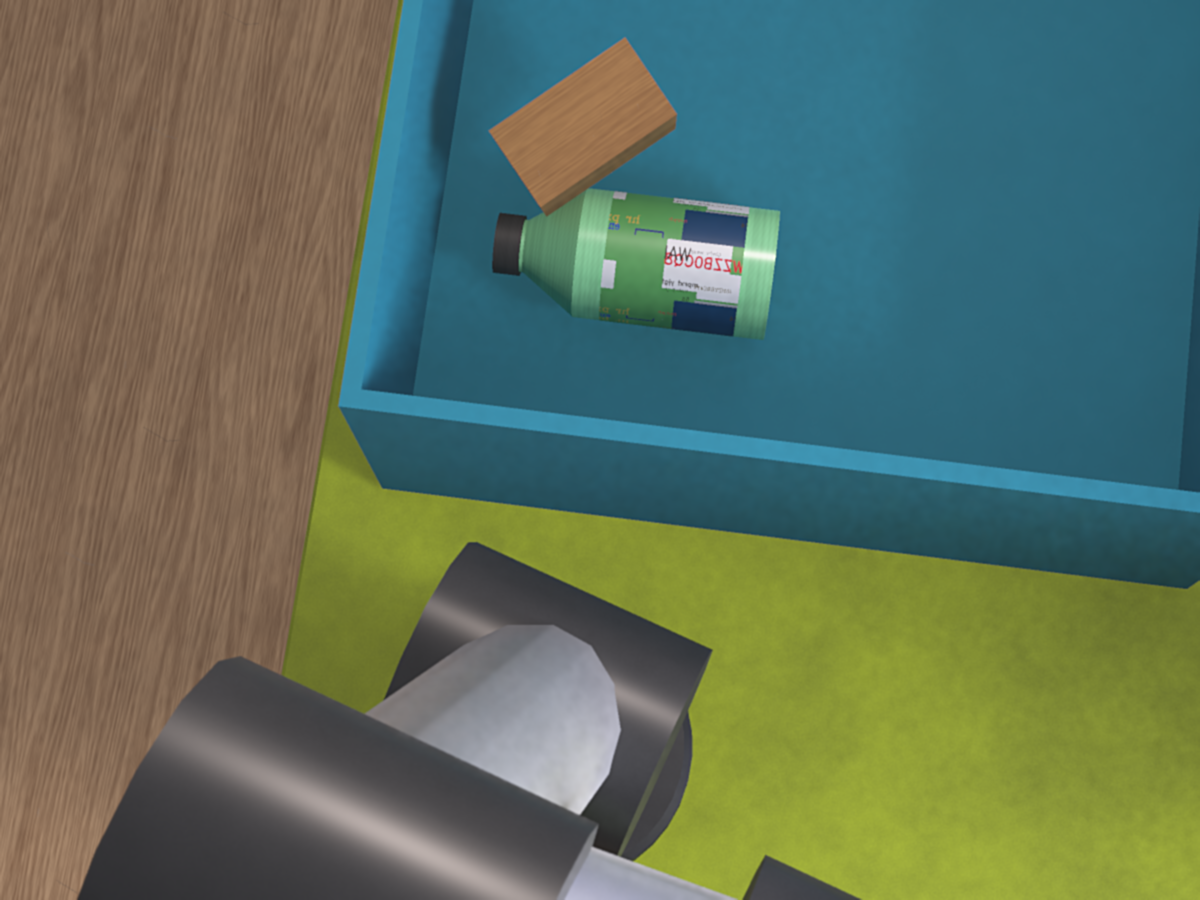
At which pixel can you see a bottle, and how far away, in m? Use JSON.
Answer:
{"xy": [648, 261], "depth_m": 1.086}

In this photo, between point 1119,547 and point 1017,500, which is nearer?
point 1017,500

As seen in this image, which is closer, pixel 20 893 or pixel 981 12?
pixel 981 12

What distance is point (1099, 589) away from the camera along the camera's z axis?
3.653 ft

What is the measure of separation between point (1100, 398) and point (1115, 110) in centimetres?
15.3

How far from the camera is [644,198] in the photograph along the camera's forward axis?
3.624ft

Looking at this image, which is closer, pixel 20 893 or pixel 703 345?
pixel 703 345

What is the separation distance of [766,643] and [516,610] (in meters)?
0.261

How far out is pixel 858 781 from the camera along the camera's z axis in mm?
1095

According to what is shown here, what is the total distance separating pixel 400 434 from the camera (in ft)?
3.291

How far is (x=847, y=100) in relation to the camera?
116.9 cm

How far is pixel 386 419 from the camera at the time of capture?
978 mm

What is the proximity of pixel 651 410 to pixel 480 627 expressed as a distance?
0.287 meters

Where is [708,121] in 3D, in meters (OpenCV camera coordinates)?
(0.056, -0.169, 1.168)

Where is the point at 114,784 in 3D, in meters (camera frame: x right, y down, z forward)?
(-0.375, 0.259, 1.754)

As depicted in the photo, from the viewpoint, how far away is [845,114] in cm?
116.8

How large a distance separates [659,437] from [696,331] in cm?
16.5

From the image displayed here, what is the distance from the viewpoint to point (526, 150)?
1045 mm
